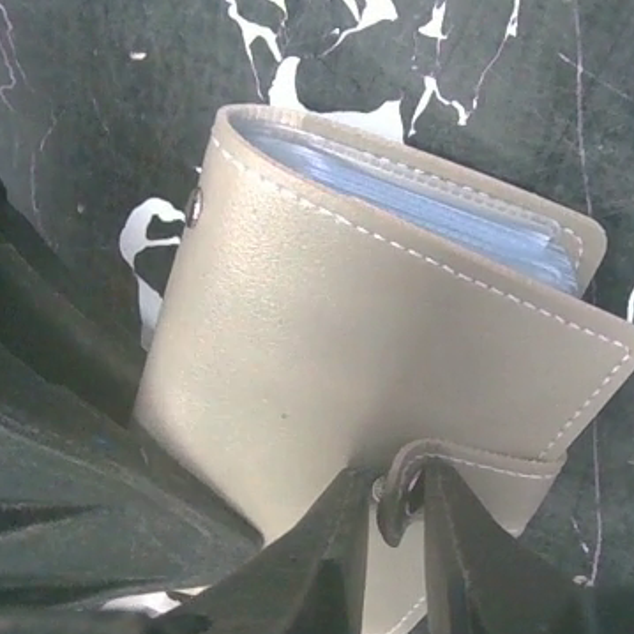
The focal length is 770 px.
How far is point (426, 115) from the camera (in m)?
0.137
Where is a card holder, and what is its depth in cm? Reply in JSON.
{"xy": [378, 347], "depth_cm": 13.2}
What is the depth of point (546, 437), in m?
0.145
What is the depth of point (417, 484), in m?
0.148
